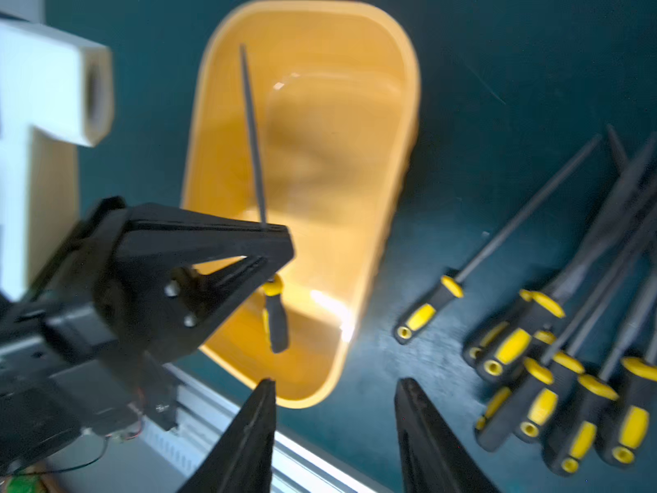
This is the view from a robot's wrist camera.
Need depth of the yellow storage box at <354, 128> from the camera. I need it in cm.
23 centimeters
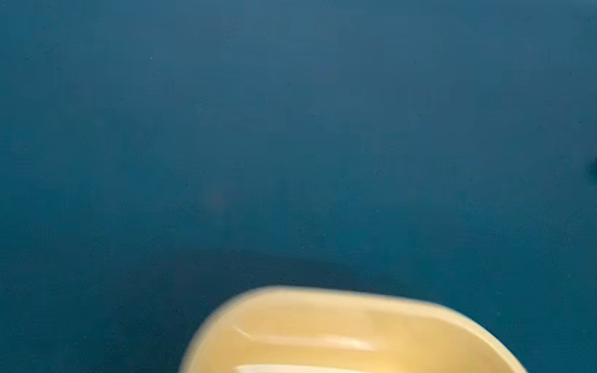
Need depth of the green mat at <51, 139> from the camera. I need it in cm.
30 centimeters
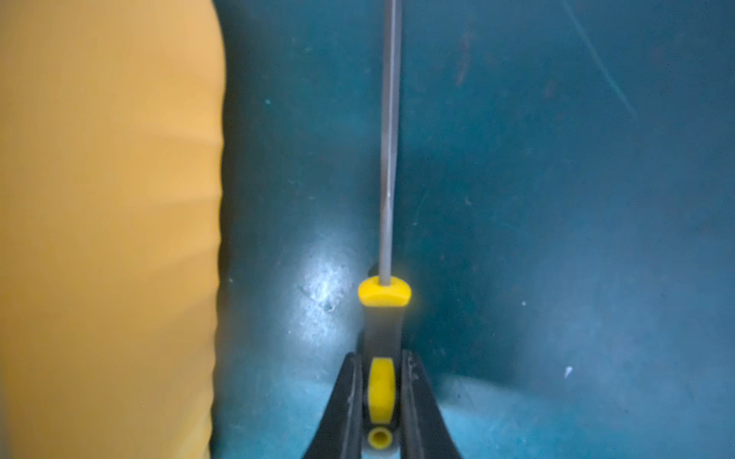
Need depth of the spot at pixel <528, 266> from the camera. I need it in cm.
9 centimeters
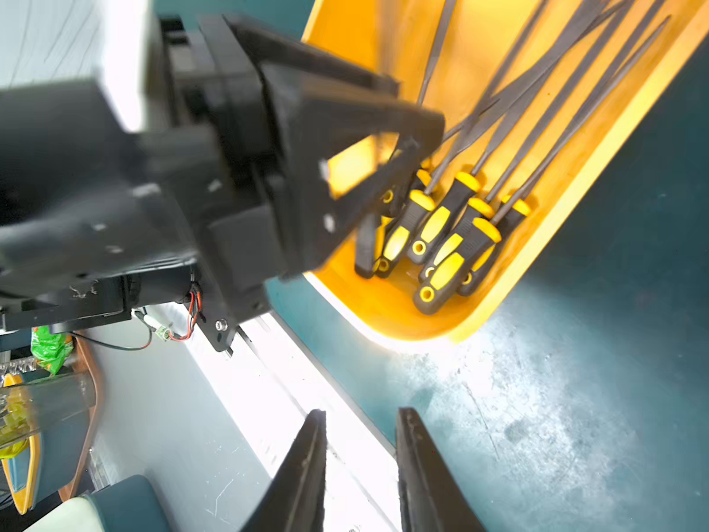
Need depth of the spot at pixel <204, 342> from the camera. I need it in cm.
34 centimeters
